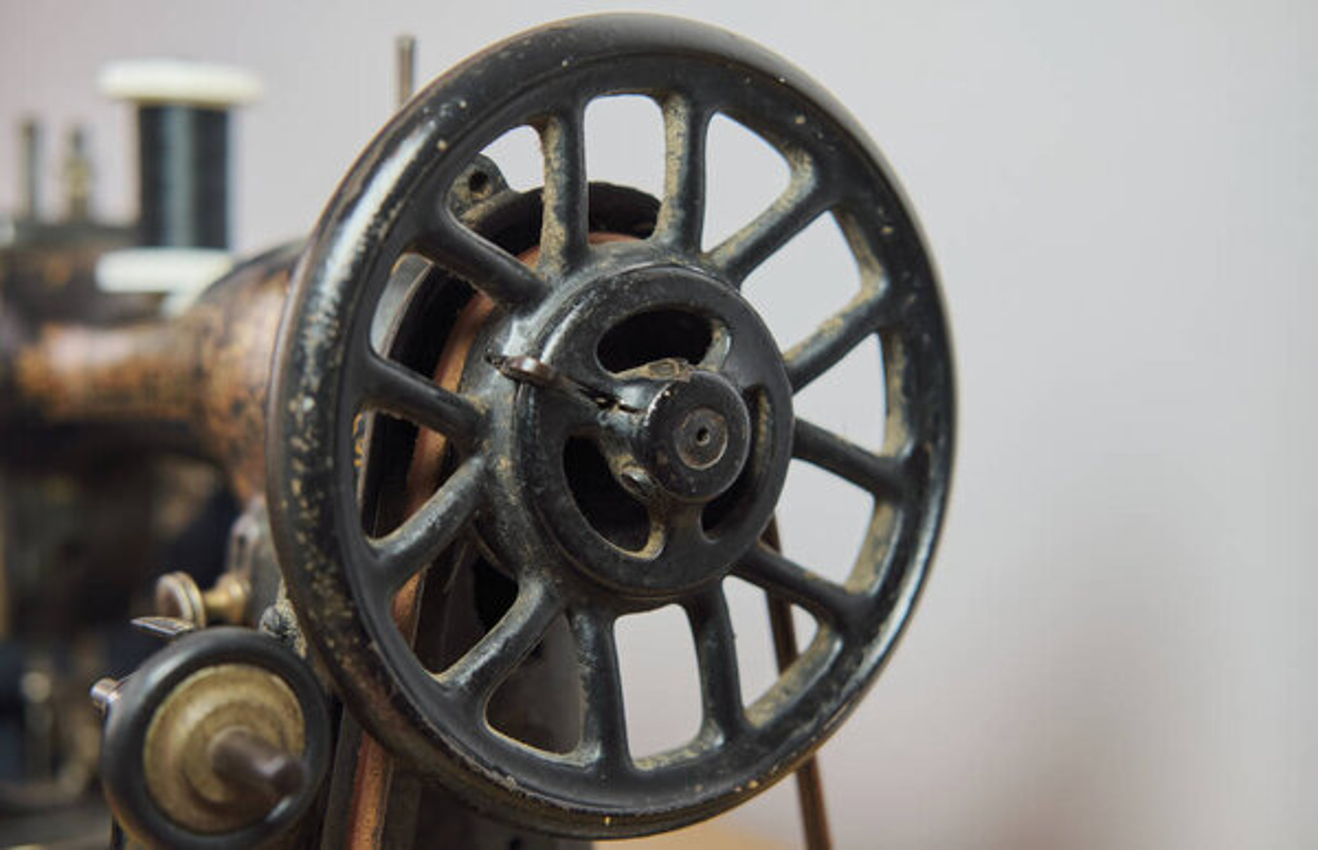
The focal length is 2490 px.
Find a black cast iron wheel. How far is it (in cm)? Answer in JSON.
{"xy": [624, 418], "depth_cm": 41.6}
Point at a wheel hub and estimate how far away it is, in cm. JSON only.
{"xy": [640, 427], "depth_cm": 41.4}
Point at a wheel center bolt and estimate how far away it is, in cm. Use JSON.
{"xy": [693, 438], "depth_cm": 41.7}
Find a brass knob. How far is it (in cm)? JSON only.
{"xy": [205, 602], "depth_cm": 50.9}
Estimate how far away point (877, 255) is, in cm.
45.8
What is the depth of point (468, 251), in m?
0.41
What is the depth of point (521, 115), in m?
0.41
